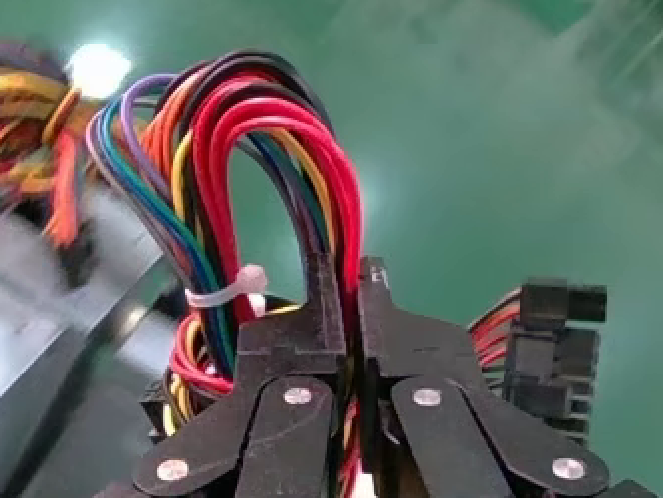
As seen in the photo, which lies farther from the camera: pixel [630, 417] or pixel [92, 345]? Tell me briefly.
I'd go with pixel [630, 417].
Estimate depth: pixel [64, 493]. Give it in millimeters. Tell me briefly.
The camera is 425 mm from pixel [64, 493].
Taking pixel [202, 477] as the reference, how far behind it is pixel [22, 449] in depth, in millimeters? Tell me briefly.
294 mm behind.
